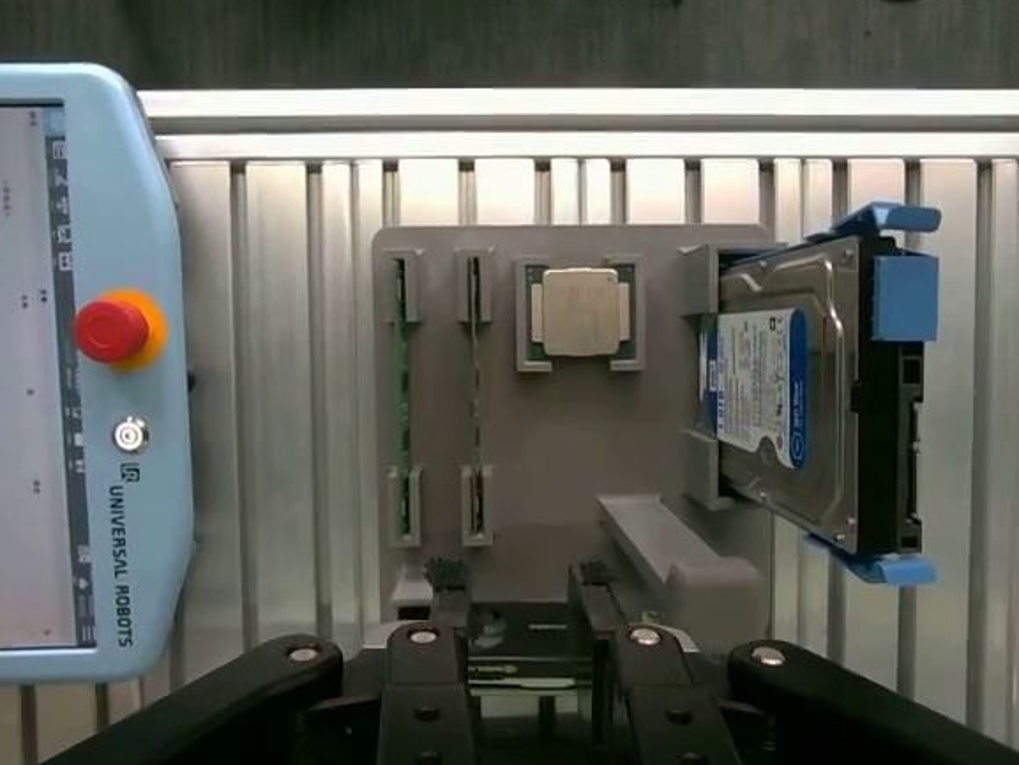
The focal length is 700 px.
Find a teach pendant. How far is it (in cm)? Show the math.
Position in the image: (36, 359)
Edge pixels: (60, 64), (60, 681)
Size in pixels = 681 - 64 = 617 px
Physical size ≈ 29.4 cm
Distance = focal length * physical size / size in pixels = 700 * 29.4 / 617 = 33.4 cm
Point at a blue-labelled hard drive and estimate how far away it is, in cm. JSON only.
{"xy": [788, 394], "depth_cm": 26.0}
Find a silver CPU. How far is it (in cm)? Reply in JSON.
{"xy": [580, 315], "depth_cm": 34.7}
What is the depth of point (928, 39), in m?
1.230
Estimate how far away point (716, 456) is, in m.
0.329
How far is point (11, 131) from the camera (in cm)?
32.2
